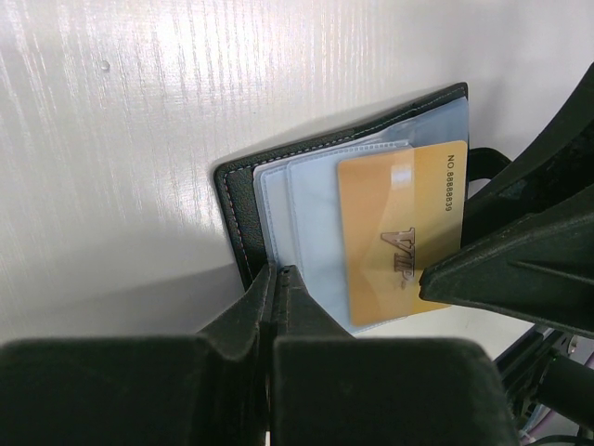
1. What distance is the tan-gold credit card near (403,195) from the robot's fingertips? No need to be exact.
~6 cm
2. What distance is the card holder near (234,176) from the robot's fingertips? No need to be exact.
~5 cm
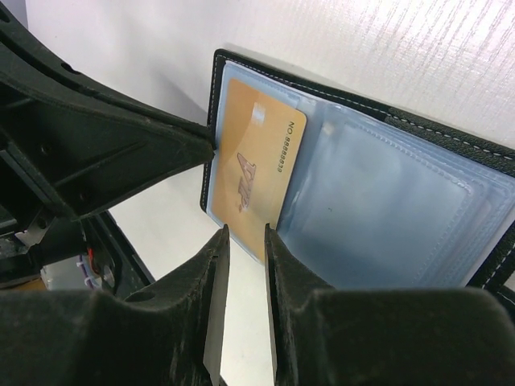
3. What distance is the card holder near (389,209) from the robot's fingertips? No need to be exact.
~6 cm
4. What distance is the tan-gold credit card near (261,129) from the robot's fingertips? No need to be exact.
~5 cm
